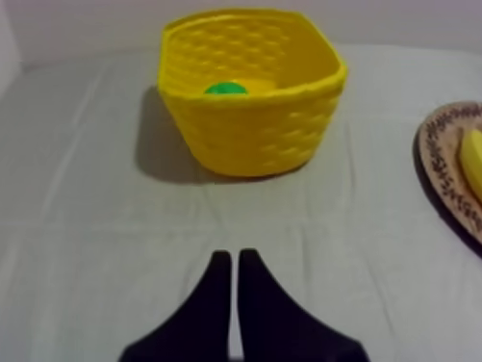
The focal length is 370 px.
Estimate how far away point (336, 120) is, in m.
0.479
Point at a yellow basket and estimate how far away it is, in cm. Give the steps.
Position in the image: (253, 132)
Edges: (161, 92), (341, 92)
Size in pixels = 341 - 161 = 180 px
Physical size ≈ 17.1 cm
Distance = focal length * physical size / size in pixels = 370 * 17.1 / 180 = 35.2 cm
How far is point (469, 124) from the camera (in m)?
0.454
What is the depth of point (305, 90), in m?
0.316
